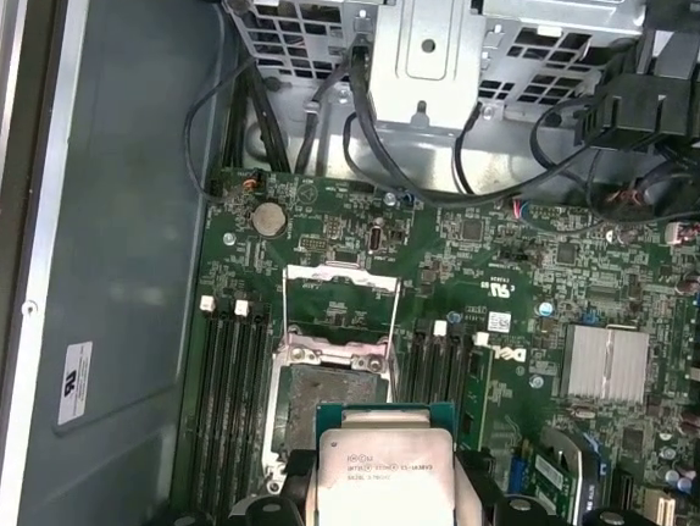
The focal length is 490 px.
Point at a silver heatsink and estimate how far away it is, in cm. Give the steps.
Pixel: (606, 360)
Edge pixels: (565, 359), (645, 367)
Apparent size = sqrt((645 - 565)**2 + (367 - 359)**2) = 80 px
True size ~ 4.6 cm
Depth = focal length * true size / apparent size = 490 * 4.6 / 80 = 28.2 cm
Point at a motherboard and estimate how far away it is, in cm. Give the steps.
Pixel: (343, 293)
Edge pixels: (189, 341), (690, 368)
Apparent size = sqrt((690 - 189)**2 + (368 - 341)**2) = 502 px
True size ~ 30.1 cm
Depth = focal length * true size / apparent size = 490 * 30.1 / 502 = 29.4 cm
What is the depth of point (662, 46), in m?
0.215
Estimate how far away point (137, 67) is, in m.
0.198
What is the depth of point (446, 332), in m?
0.281
